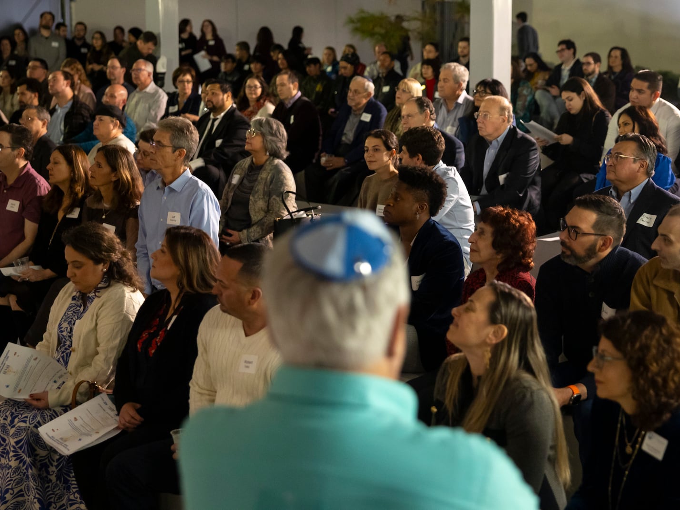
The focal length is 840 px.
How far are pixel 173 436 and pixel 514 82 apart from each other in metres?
7.61

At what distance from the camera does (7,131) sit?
202 inches

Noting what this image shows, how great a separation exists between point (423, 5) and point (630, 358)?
11.7 meters

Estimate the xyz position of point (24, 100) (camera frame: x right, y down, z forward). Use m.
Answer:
(-3.14, -1.54, 8.34)

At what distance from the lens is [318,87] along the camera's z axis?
968 cm

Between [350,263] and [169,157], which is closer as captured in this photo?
[350,263]

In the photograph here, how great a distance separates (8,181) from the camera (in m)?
5.13

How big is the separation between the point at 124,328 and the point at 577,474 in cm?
180

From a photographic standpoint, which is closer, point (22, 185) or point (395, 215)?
point (395, 215)

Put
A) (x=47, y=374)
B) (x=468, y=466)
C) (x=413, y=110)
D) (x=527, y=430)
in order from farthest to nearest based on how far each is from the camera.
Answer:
1. (x=413, y=110)
2. (x=47, y=374)
3. (x=527, y=430)
4. (x=468, y=466)

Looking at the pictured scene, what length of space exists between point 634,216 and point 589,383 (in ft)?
4.59

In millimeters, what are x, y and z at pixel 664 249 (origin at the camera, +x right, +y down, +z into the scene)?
(1097, -18, 2868)

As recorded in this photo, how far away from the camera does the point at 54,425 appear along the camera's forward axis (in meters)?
2.98

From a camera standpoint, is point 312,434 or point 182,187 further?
point 182,187

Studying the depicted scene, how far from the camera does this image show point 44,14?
12.9m

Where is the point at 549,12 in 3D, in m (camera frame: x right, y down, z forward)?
(2.95, -3.41, 11.91)

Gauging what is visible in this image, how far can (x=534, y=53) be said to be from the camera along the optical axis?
34.5ft

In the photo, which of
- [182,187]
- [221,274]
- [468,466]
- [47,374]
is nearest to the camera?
[468,466]

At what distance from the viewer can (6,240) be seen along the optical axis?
507 cm

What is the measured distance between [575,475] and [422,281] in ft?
3.65

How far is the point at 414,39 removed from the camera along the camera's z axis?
13112mm

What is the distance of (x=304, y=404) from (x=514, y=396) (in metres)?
1.51

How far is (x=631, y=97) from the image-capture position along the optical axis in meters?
5.89
